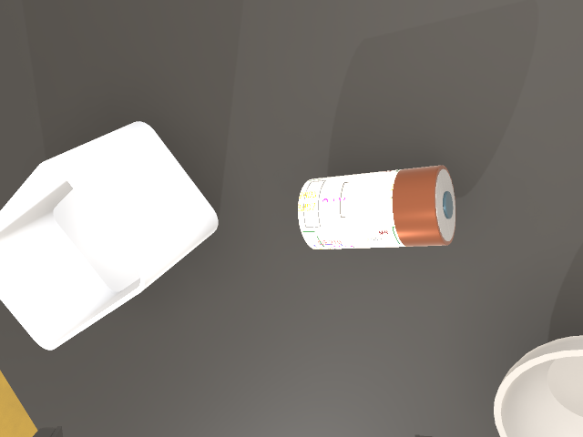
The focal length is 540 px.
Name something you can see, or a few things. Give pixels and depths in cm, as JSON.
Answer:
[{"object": "bin", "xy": [75, 248], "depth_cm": 36.8}, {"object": "battery", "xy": [379, 209], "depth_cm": 22.1}]

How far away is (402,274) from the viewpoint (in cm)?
26.7

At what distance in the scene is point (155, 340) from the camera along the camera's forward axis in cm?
38.1

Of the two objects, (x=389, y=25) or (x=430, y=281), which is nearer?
(x=389, y=25)

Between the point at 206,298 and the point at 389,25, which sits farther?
the point at 206,298

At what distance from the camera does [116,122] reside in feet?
1.008

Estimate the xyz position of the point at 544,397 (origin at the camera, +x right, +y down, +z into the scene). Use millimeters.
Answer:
(118, 84, 254)

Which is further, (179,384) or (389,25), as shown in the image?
(179,384)

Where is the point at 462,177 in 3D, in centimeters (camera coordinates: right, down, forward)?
(7.3, -1.7, 23.3)

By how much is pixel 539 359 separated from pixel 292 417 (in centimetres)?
18.1

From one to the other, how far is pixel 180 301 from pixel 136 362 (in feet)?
0.285

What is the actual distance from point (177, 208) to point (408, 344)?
0.140 meters

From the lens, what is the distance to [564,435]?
0.253m

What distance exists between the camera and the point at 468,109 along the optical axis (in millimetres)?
219

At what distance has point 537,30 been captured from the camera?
7.74 inches

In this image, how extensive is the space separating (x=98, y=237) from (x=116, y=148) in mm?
100

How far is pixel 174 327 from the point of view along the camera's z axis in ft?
1.197

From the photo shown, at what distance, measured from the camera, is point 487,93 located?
8.40 inches
